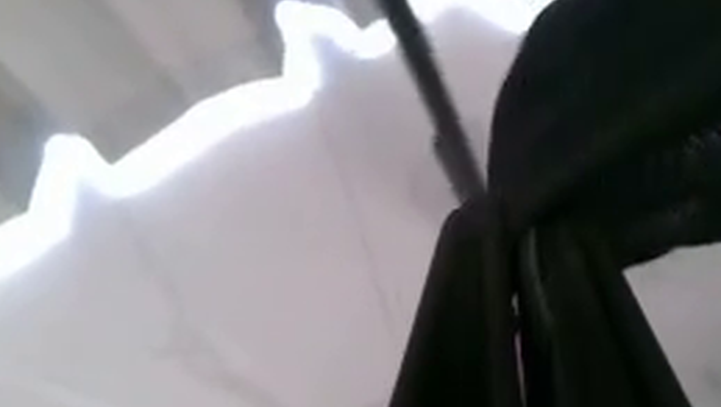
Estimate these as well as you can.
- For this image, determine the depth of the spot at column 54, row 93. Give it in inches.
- approximately 46.3 inches
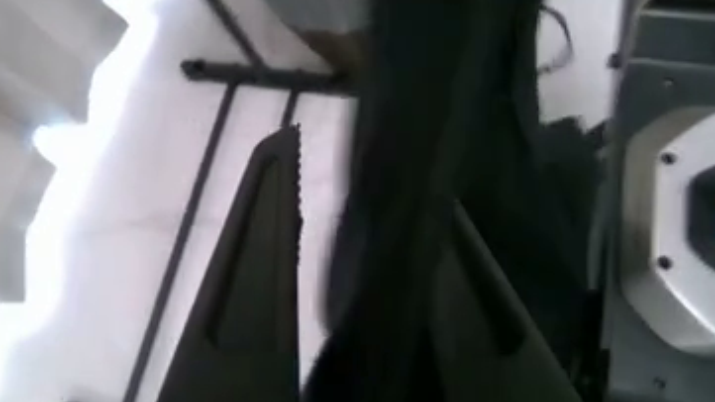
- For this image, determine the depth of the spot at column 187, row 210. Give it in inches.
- approximately 47.3 inches
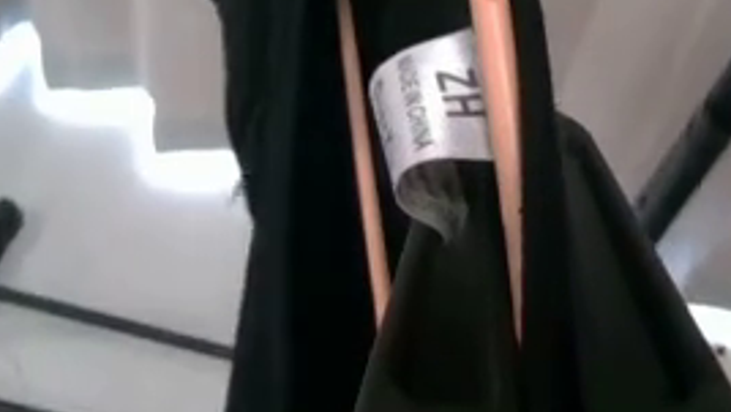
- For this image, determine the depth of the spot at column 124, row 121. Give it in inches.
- approximately 52.3 inches
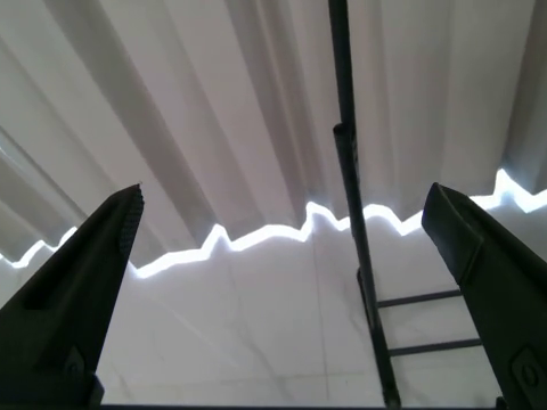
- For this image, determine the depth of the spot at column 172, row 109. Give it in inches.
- approximately 36.9 inches
